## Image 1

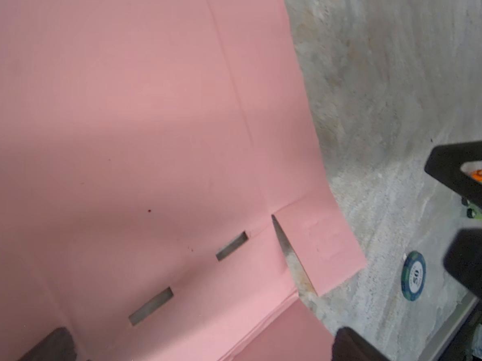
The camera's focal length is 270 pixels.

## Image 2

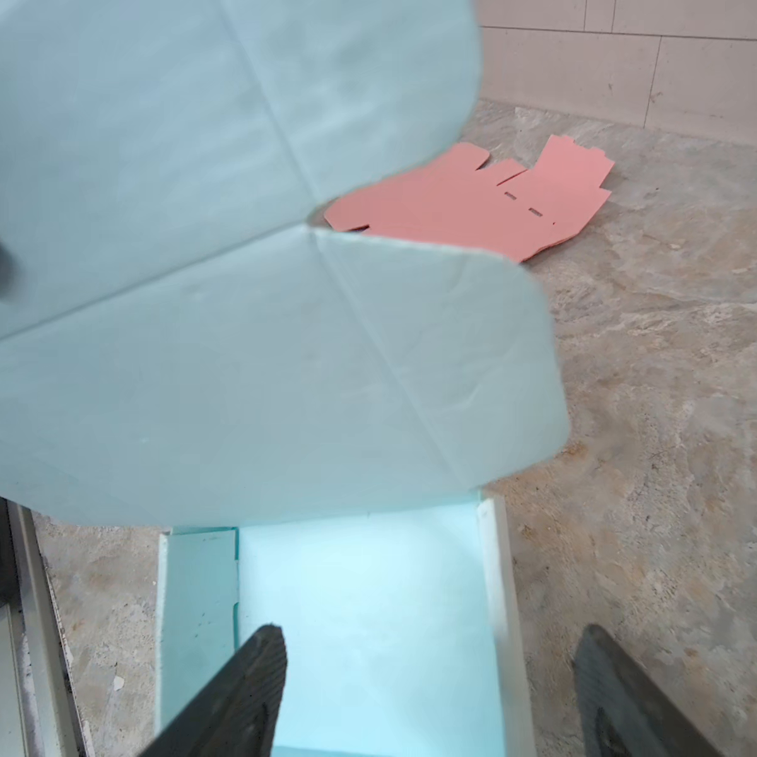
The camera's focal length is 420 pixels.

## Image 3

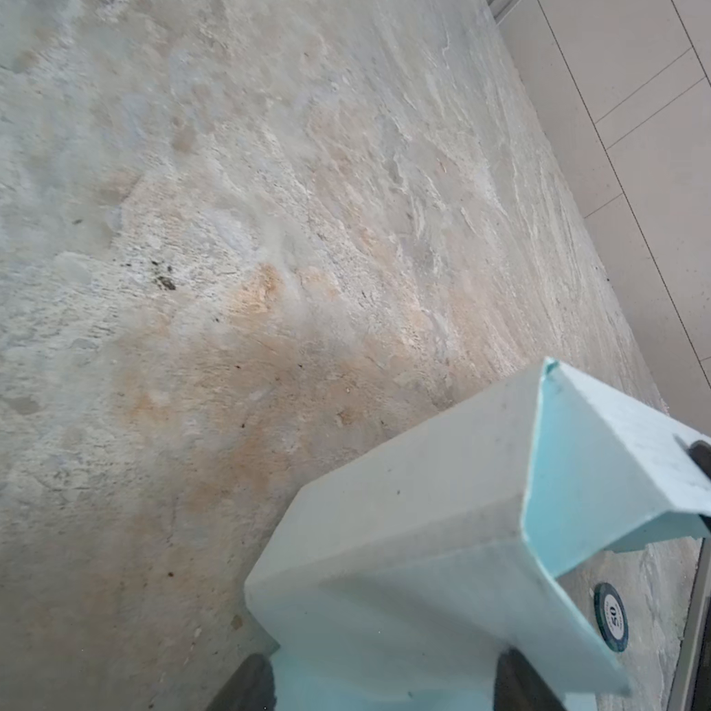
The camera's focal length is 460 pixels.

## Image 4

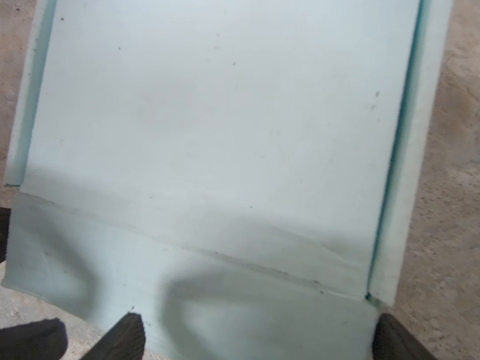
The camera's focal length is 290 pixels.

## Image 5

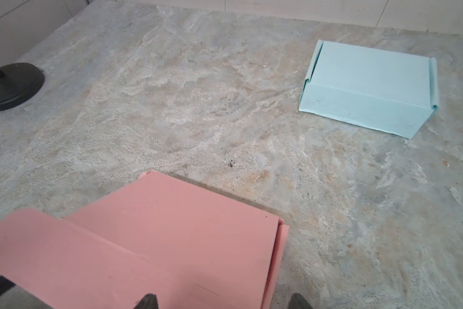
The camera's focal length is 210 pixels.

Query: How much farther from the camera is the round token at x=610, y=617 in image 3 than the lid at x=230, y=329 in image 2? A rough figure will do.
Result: 21 cm
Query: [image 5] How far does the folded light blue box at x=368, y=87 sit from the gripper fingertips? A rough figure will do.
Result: 31 cm
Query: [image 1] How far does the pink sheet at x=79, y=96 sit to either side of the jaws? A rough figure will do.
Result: left 4 cm
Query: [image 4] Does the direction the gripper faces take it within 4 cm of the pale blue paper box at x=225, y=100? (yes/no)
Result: no
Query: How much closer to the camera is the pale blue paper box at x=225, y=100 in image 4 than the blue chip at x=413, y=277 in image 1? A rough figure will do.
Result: 14 cm
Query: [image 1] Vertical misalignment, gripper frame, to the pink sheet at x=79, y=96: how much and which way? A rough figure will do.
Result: up 7 cm
